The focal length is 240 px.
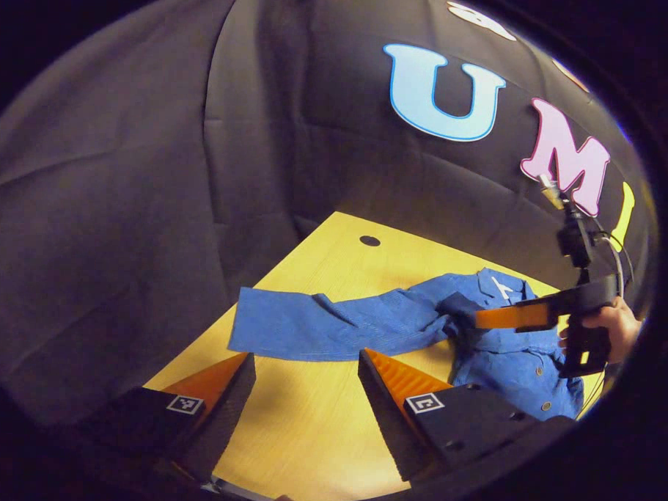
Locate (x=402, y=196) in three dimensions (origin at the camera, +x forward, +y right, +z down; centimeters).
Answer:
(59.3, 18.4, -16.4)

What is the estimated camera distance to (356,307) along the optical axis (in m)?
0.37

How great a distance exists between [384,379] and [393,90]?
59.8 centimetres

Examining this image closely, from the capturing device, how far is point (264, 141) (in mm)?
540

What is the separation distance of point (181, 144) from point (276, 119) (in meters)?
0.25

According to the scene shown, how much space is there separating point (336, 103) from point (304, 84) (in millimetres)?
103

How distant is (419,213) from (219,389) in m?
0.63

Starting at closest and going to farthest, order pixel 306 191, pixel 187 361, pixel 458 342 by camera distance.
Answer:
pixel 187 361 < pixel 458 342 < pixel 306 191

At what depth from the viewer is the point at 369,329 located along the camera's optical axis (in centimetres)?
33.6

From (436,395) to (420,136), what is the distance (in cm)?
57.7

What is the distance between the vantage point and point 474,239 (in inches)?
23.62

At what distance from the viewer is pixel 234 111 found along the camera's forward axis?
0.44 meters

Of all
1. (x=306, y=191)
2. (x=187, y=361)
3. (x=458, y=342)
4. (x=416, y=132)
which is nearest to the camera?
(x=187, y=361)

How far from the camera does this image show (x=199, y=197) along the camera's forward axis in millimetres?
504

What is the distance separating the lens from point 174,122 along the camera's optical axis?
0.36 m

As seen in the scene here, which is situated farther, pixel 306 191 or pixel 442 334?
pixel 306 191

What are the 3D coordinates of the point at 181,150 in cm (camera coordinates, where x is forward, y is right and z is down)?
(40.9, -34.0, -27.1)

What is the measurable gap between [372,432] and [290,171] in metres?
0.68

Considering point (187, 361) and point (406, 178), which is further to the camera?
point (406, 178)

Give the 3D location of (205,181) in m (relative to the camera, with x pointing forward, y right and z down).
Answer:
(0.500, -0.314, -0.201)

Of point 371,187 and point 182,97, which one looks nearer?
point 182,97

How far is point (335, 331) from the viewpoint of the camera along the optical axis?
32.5 centimetres

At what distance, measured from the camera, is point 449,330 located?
13.38 inches
